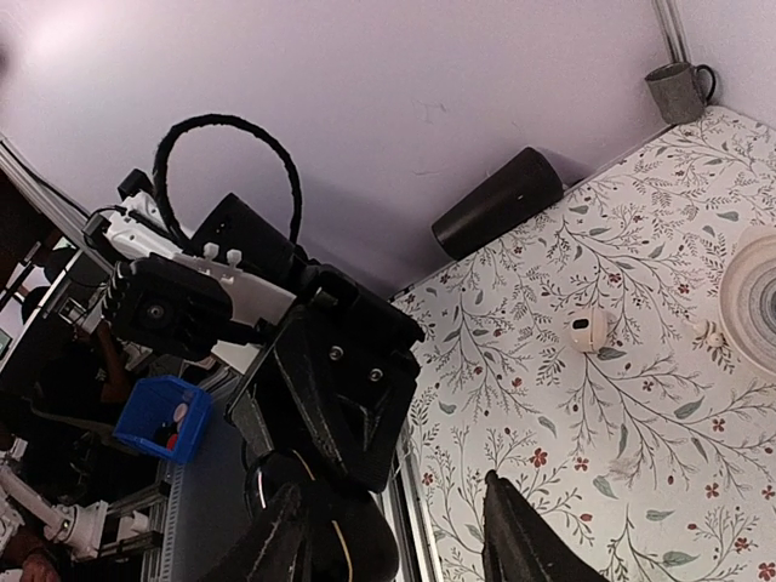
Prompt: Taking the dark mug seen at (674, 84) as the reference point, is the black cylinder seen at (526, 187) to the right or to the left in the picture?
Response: left

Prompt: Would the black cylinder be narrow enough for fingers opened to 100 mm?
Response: Yes

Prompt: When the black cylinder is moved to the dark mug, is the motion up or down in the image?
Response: up

